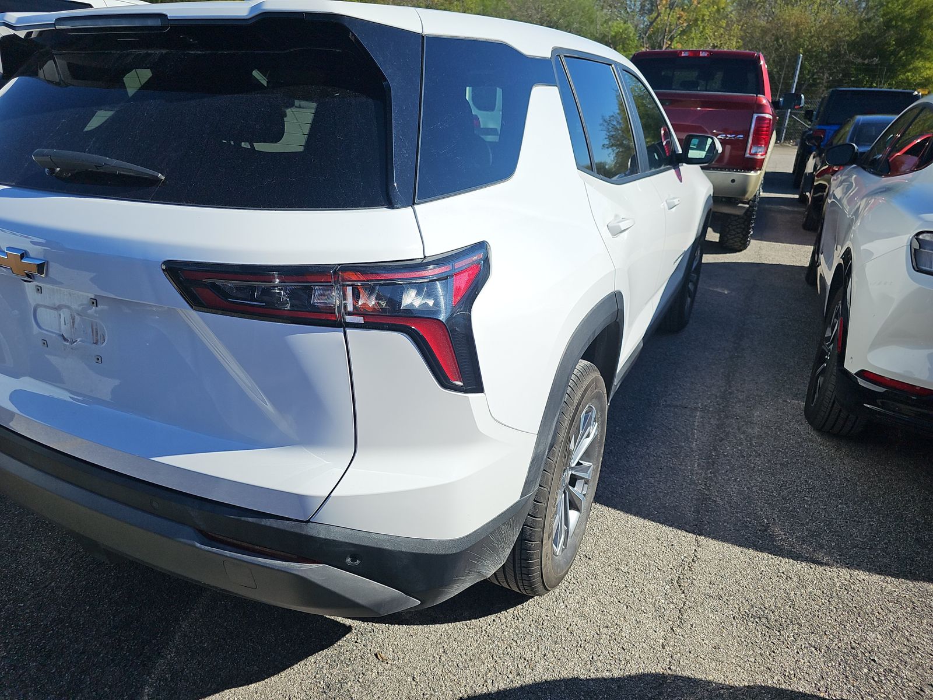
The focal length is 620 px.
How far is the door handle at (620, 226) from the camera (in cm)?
178.1
